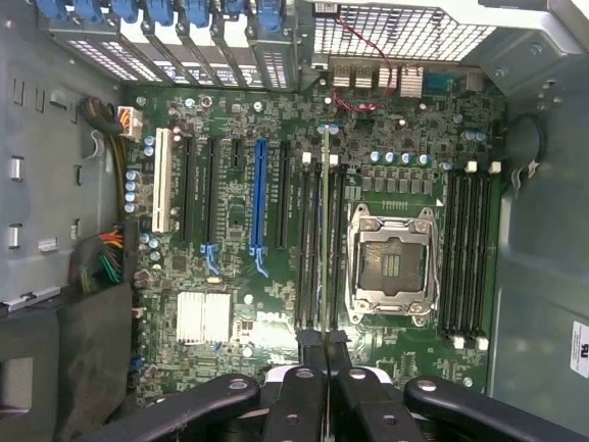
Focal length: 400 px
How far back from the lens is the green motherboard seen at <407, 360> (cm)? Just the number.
34.9

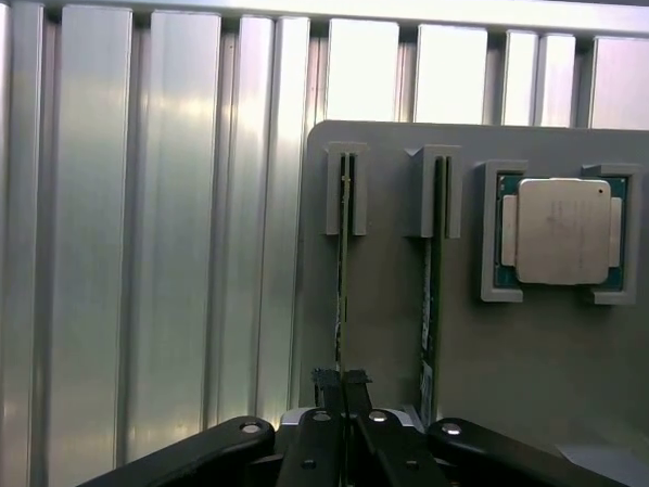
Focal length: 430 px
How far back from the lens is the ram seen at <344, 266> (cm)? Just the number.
16.4

